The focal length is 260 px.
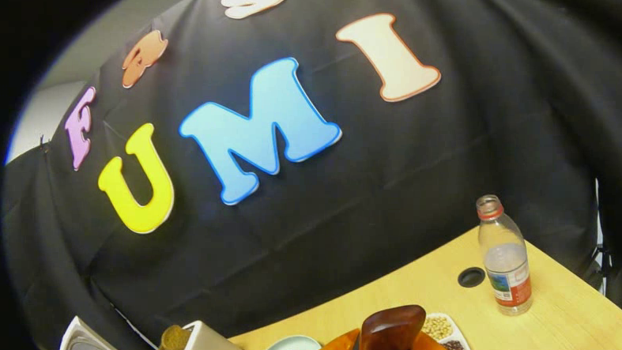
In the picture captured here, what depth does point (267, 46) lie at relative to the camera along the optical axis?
23.44 inches

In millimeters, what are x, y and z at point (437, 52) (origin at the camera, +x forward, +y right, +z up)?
(529, 287, 378)

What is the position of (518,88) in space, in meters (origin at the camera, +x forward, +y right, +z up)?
(0.446, 0.477, 0.282)

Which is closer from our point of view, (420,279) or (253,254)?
(420,279)

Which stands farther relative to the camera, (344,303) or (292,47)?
(292,47)

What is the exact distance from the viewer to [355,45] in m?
0.57

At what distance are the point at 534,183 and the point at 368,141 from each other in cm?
44.7

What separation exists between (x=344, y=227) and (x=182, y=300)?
61.6 centimetres

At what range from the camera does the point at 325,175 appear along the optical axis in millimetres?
598

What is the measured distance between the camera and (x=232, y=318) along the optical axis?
665 millimetres

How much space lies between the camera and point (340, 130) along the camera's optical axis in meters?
0.59

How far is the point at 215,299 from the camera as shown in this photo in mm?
663

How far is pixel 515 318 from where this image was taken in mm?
215

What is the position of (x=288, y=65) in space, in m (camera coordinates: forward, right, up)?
(0.591, -0.075, 0.315)

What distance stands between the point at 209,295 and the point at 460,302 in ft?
2.28

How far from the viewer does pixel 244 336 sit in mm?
575

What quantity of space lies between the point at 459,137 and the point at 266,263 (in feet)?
2.02

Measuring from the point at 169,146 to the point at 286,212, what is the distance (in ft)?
1.33

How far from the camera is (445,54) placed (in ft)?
1.72

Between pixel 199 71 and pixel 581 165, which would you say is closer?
pixel 581 165

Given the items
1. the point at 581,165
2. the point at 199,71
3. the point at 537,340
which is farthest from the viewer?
the point at 199,71

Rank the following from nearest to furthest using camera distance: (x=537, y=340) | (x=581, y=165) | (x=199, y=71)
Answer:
(x=537, y=340)
(x=581, y=165)
(x=199, y=71)

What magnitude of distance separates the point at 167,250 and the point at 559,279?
0.94 m
